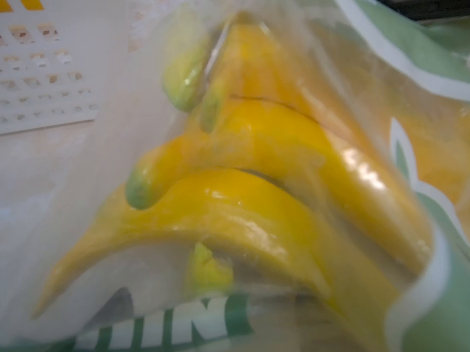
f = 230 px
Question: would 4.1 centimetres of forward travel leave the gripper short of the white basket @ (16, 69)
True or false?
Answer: True

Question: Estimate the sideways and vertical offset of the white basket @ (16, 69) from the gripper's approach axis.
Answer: 3.7 inches to the left, 3.1 inches up

